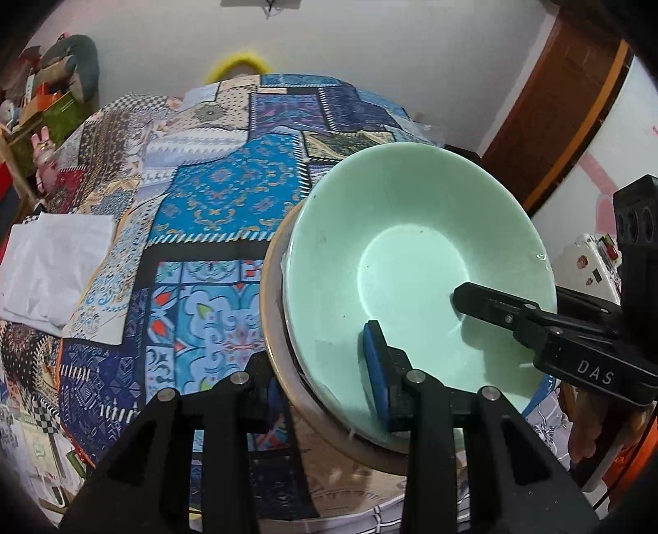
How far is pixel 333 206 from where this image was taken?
0.366ft

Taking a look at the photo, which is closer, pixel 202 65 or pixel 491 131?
pixel 202 65

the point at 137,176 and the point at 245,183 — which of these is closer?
the point at 245,183

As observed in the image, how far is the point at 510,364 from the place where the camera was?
0.111 metres

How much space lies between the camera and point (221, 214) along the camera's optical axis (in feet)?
0.972

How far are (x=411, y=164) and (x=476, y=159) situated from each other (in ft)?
8.373

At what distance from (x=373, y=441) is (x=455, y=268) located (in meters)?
0.116

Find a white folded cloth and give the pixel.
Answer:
(53, 263)

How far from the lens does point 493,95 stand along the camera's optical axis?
1.429 m

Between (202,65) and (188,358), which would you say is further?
(202,65)

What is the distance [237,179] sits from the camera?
1.101ft

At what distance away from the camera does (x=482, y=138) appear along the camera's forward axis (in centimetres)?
186.8

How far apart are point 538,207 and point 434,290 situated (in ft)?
4.841

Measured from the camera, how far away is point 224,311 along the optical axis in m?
0.227

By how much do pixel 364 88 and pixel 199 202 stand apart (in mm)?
1528

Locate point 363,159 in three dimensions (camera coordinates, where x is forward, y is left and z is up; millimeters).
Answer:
(113, -16, 51)

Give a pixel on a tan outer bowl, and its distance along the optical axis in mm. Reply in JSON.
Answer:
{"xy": [273, 295], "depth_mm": 93}

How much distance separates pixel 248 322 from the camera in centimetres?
22.6

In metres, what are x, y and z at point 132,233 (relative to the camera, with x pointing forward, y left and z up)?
(0.292, 0.297, 0.047)

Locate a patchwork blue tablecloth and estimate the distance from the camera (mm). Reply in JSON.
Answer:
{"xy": [230, 197], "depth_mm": 315}
